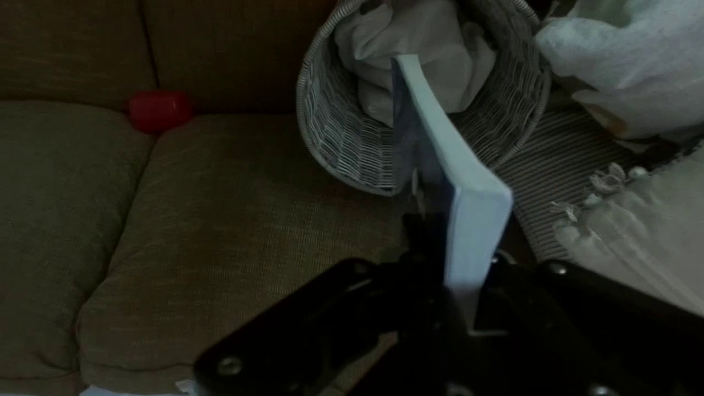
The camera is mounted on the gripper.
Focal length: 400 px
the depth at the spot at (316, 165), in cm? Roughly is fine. The depth is 67 centimeters.
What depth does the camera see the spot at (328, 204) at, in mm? About 632 millimeters.
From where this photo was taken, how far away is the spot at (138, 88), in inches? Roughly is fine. I'd estimate 30 inches.
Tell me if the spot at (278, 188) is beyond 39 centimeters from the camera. yep
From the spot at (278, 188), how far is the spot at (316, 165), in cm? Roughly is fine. Around 7 centimeters, point to point.
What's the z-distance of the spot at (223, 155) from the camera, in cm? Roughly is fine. 69 centimeters, roughly.
